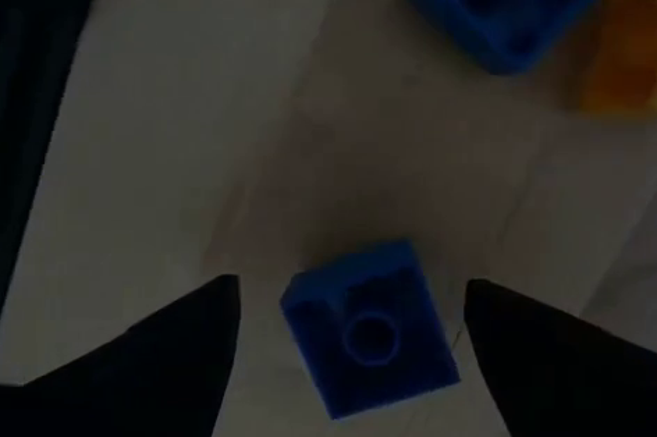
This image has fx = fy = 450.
To fit around the small blue block at (357,304), the fingers should spread 3.2 centimetres.
From the viewpoint of this photo, the small blue block at (357,304) is 10.1 centimetres away.
